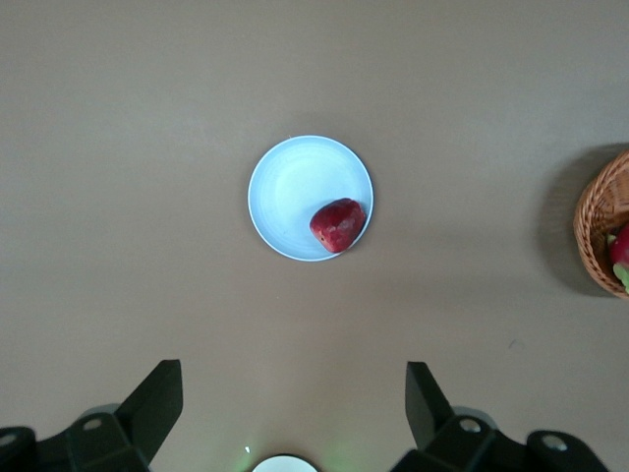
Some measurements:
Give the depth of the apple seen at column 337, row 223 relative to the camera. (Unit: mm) 561
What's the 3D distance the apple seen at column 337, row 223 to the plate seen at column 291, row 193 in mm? 110
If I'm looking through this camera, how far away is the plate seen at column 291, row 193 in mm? 625
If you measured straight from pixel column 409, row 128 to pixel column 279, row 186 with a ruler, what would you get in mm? 227
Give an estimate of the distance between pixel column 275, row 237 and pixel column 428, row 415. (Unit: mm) 526
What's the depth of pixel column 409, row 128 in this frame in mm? 604
